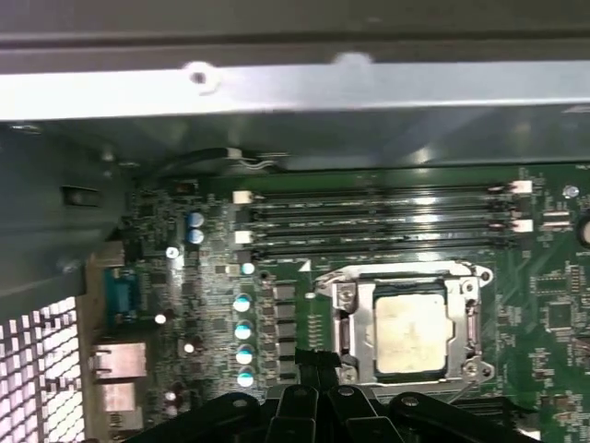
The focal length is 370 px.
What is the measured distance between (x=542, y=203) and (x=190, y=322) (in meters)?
0.216

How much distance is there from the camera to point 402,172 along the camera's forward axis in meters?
0.206

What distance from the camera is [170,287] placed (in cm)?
20.7

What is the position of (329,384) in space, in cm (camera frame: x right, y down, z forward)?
(1.3, 5.5, 12.6)

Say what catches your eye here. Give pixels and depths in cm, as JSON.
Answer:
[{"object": "cpu", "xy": [413, 332], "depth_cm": 20.4}, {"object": "motherboard", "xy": [571, 305], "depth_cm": 21.5}]

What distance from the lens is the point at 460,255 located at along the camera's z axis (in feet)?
0.689

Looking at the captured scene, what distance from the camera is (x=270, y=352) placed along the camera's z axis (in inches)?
8.22

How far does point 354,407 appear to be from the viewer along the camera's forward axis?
0.103 meters

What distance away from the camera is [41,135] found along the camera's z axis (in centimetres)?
10.3

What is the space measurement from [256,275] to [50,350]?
0.102 meters

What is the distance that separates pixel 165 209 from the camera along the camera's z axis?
0.674ft

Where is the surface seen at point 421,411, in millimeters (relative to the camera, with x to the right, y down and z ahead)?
(36, 51, 101)

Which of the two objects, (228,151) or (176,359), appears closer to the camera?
(228,151)

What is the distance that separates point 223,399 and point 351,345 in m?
0.114

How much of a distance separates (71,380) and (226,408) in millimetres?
104

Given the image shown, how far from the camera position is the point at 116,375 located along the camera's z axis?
17.7cm

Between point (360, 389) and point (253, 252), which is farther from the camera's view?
point (253, 252)

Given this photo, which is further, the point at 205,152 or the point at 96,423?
the point at 96,423
